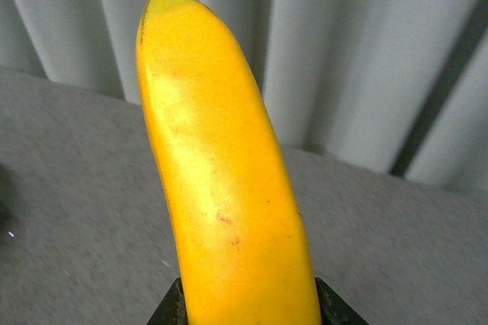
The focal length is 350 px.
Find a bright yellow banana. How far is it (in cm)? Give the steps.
Pixel: (225, 220)
Opposite edges: (170, 214), (293, 195)
Span in pixels = √((293 − 170)² + (214 − 195)²) = 124 px
Physical span ≈ 2.9 cm
Depth = focal length × physical span ÷ span in pixels = 350 × 2.9 ÷ 124 = 8.2 cm
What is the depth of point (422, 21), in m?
0.28
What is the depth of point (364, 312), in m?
0.28
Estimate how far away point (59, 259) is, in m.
0.34
